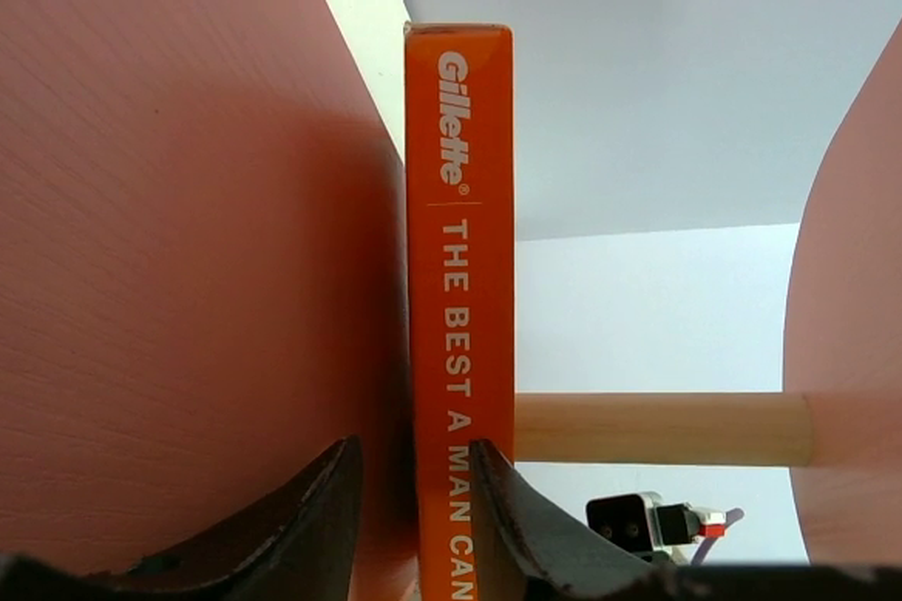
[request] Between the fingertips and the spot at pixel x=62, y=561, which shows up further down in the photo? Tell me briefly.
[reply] In the photo, the spot at pixel x=62, y=561 appears further down.
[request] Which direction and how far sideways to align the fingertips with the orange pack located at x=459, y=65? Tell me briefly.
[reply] 0.9cm to the right, approximately.
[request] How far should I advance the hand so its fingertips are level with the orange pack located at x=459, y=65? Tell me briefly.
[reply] 5.9cm in the pointing direction.
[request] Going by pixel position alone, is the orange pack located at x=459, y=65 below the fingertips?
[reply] No.
